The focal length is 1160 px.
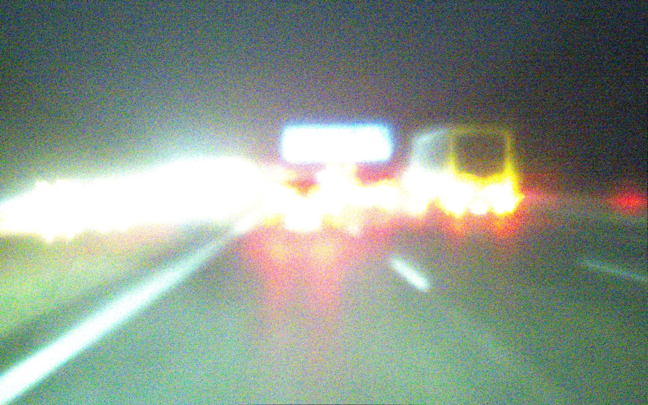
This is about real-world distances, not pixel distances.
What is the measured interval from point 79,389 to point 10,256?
4.23m

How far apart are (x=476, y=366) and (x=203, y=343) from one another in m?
2.59

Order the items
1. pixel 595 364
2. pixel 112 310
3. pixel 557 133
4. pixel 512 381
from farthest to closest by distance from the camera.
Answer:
pixel 557 133 > pixel 112 310 > pixel 595 364 > pixel 512 381

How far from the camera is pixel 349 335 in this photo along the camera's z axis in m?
11.4

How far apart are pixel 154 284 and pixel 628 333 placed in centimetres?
738

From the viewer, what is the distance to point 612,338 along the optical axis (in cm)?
1150

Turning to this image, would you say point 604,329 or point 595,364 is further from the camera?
point 604,329

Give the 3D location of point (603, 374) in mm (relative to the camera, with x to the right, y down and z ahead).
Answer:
(2284, 1413, 9361)

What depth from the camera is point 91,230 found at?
17.0 metres

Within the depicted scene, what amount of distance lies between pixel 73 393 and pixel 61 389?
0.18 metres

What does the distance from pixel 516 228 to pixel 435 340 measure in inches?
1451

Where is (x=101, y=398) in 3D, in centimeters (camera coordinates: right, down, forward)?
(-154, 139, 809)

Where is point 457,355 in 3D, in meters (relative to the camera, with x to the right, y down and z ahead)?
(1.19, 1.36, 10.12)

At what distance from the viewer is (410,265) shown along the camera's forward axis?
2104 centimetres

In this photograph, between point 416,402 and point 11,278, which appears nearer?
point 416,402

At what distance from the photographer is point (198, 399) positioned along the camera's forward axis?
8115mm

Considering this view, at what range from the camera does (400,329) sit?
39.9ft

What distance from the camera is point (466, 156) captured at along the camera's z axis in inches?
1877

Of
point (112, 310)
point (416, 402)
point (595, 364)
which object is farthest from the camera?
point (112, 310)

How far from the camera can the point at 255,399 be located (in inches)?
321

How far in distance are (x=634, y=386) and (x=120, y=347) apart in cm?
462

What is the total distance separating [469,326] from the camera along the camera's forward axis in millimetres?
11988

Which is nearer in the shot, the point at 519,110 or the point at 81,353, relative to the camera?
the point at 81,353
